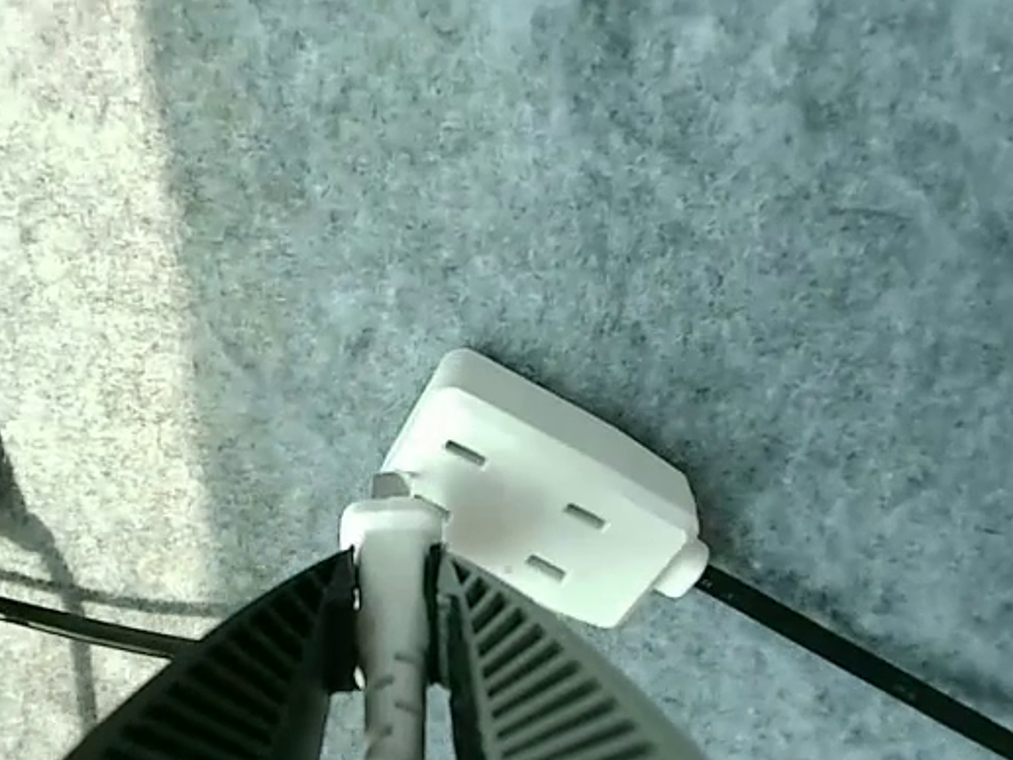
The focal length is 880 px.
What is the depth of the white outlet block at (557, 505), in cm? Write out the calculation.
Actual size ~ 5.9 cm
Edge pixels: (406, 419), (695, 583)
Apparent size = sqrt((695 - 406)**2 + (583 - 419)**2) = 332 px
Depth = focal length * actual size / apparent size = 880 * 5.9 / 332 = 15.6 cm
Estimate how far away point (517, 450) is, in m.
0.141
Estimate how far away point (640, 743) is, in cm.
8.9
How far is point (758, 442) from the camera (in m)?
0.155
